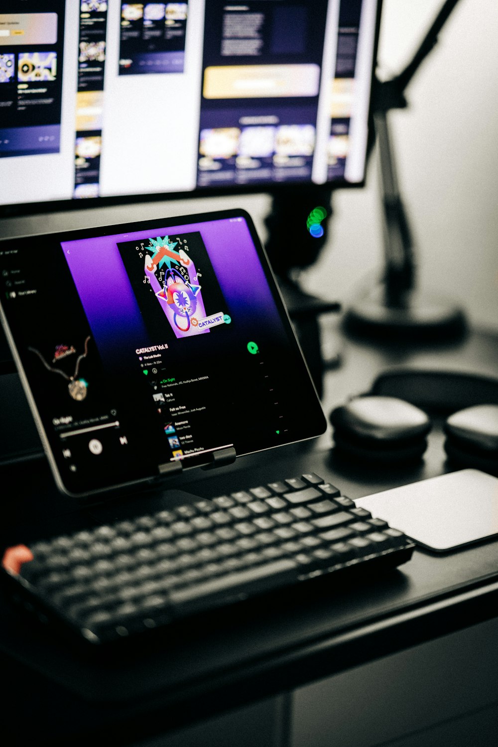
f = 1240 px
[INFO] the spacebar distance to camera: 92.6 centimeters
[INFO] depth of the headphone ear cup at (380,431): 119.5 centimeters
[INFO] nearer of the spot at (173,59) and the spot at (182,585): the spot at (182,585)
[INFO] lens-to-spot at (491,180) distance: 173.8 centimeters
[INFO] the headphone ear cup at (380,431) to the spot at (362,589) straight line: 25.0 centimeters
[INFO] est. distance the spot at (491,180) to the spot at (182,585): 100.1 centimeters
